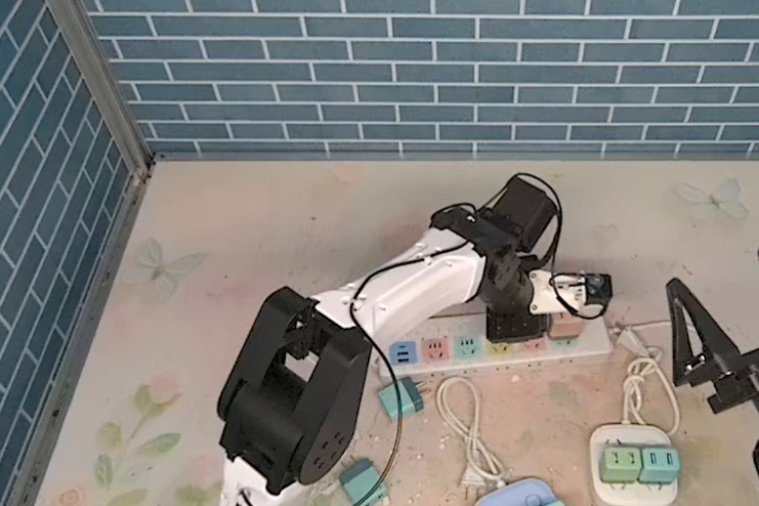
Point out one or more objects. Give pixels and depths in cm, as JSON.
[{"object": "blue socket white cable", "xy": [460, 398], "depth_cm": 96.5}, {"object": "white square power socket", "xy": [664, 495], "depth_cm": 85.7}]
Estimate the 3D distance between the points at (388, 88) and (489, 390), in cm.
49.3
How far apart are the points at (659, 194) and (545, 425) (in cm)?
43.8
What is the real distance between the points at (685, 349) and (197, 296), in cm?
74.2
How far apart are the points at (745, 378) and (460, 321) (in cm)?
50.7
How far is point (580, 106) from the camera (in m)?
1.19
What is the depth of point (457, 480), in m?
0.89
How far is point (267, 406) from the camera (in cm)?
57.1
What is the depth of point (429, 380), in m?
0.97
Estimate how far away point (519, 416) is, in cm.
95.1
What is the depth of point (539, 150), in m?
1.27
